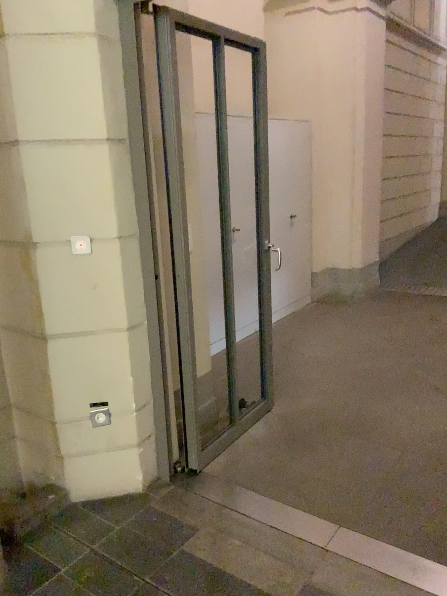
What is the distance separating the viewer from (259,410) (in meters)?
3.16

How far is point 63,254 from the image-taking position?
2146mm

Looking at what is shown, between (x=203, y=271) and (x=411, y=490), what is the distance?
150 centimetres

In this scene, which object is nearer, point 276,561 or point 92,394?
point 276,561

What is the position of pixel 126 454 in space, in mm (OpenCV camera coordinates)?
(-455, 733, 2418)

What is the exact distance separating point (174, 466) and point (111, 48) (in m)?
1.90

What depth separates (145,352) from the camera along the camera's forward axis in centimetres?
238

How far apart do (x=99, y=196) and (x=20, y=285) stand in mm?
558

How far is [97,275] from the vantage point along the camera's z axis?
2195 millimetres

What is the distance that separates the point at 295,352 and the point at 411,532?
6.82 ft

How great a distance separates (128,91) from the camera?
2101mm

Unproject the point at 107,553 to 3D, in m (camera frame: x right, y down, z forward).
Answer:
(-0.47, 1.02, 2.07)

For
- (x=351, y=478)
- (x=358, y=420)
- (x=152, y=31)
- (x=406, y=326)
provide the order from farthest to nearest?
(x=406, y=326) > (x=358, y=420) > (x=351, y=478) > (x=152, y=31)

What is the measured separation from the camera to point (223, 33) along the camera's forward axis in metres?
2.46

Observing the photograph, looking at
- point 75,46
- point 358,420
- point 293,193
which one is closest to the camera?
point 75,46

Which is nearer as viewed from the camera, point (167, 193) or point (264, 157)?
point (167, 193)

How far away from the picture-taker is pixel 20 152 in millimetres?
2031

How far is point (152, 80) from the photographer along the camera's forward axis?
2.13 m

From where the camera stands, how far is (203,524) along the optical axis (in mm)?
2219

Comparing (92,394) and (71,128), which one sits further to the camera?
(92,394)

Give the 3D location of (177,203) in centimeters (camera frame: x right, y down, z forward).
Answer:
(-20, -42, 228)

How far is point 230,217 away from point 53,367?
1.50m

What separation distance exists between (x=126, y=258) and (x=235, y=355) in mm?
940
